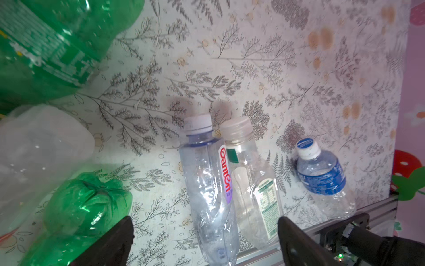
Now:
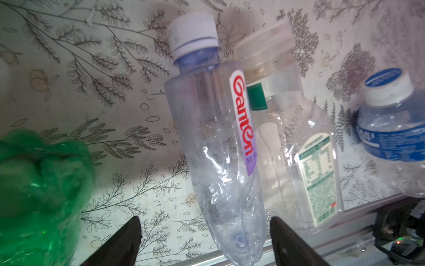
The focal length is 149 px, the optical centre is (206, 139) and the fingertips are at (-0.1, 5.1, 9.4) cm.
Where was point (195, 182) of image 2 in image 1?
[193, 208]
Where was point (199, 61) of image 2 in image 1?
[201, 138]
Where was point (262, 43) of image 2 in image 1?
[236, 129]
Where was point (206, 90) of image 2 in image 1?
[205, 156]
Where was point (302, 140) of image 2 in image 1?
[257, 182]
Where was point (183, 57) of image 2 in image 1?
[193, 135]
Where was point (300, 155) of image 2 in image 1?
[256, 191]
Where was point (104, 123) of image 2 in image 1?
[133, 166]
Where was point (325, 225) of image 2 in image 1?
[275, 238]
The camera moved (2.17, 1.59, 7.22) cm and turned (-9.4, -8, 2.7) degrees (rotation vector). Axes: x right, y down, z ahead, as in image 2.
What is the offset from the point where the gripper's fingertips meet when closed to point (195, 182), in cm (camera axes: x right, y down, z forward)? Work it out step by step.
In image 1: (193, 208)
Lens distortion: small
Corrected for the turn = (193, 208) rotated by (9.4, 8, -2.7) degrees = (217, 180)
Disparity in x = 217 − 195 = 22 px
Pixels from centre = 217 − 206 = 11 px
Depth = (focal length × move right − pixels from centre × move ahead) ÷ disparity = (149 × 2.17 − 11 × 7.22) ÷ 22 = (323.33 − 79.42) ÷ 22 = 243.91 ÷ 22 = 11.1 cm
Right of the camera ≈ -0.9 cm
Down from the camera ≈ 3.0 cm
From the fingertips = (right, down, depth) − fingertips = (-0.9, 3.0, 11.1) − (-0.1, 5.1, 9.4) = (-0.8, -2.1, 1.7) cm
Between the fingers? no
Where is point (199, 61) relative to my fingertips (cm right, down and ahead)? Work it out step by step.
In image 1: (201, 138)
Lens distortion: small, but non-square pixels can throw off triangulation
Depth ≈ 9.0 cm
Right of the camera ≈ -0.4 cm
Down from the camera ≈ -4.4 cm
From the fingertips = (right, down, depth) − fingertips = (-0.4, -4.4, 9.0) − (-0.1, 5.1, 9.4) = (-0.3, -9.5, -0.4) cm
Between the fingers? no
